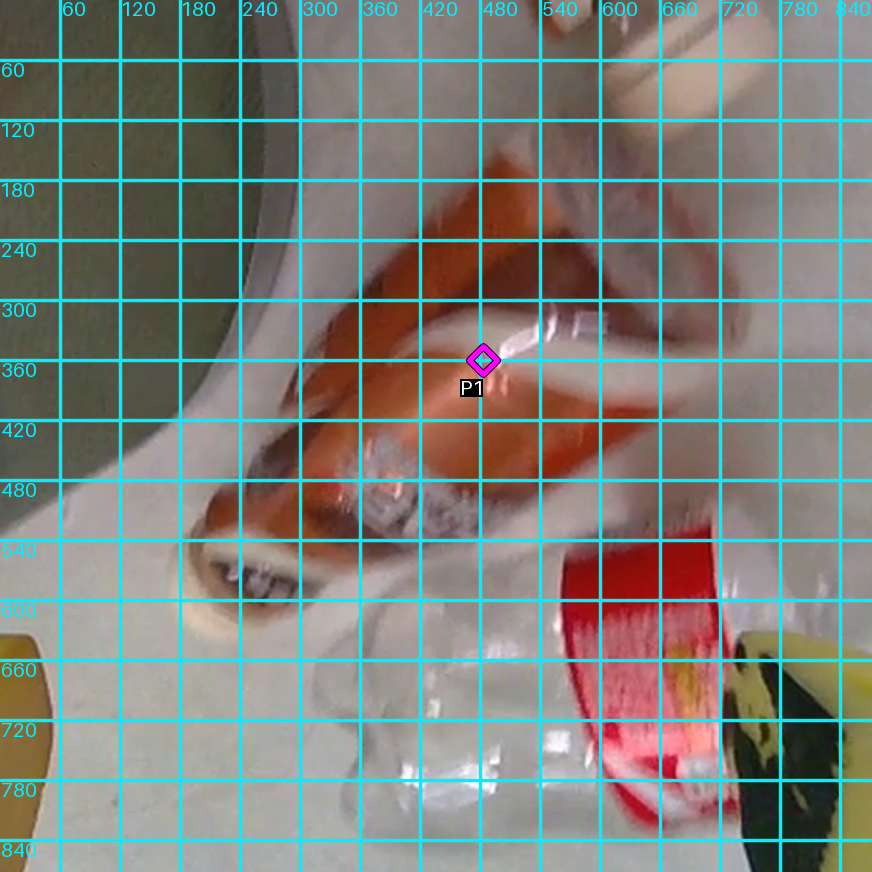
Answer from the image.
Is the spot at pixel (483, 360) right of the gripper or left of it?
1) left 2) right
2
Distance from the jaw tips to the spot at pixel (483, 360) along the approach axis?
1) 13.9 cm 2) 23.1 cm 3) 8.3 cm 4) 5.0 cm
3
